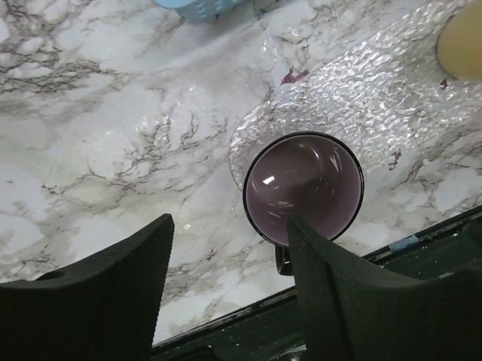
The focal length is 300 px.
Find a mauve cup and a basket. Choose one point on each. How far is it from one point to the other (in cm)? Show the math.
Mauve cup: pixel (306, 176), depth ~ 28.4 cm
Basket: pixel (196, 11), depth ~ 22.8 cm
Gap across the image ~ 16.0 cm
Depth gap = 28.4 - 22.8 = 5.6 cm
Total distance = sqrt(gap across the image**2 + depth gap**2) = sqrt(16.0**2 + 5.6**2) = 17.0 cm
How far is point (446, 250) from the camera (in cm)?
33.3
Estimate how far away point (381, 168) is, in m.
0.304
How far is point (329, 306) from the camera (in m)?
0.078
